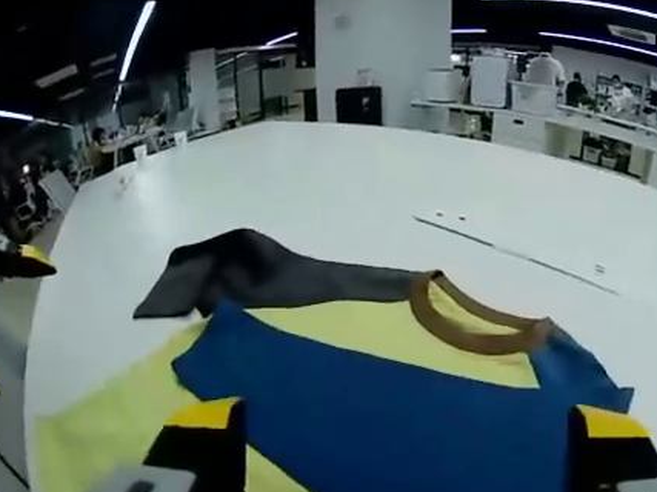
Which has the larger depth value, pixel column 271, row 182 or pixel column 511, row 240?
pixel column 271, row 182
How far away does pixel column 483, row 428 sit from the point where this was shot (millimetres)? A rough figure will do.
161
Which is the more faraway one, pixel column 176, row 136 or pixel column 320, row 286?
pixel column 176, row 136
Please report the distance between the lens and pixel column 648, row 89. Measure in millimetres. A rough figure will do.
2884
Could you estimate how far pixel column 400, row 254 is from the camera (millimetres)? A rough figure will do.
367
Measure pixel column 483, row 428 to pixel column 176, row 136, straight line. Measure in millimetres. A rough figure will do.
1695
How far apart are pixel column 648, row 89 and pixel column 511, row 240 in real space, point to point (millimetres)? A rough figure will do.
6103
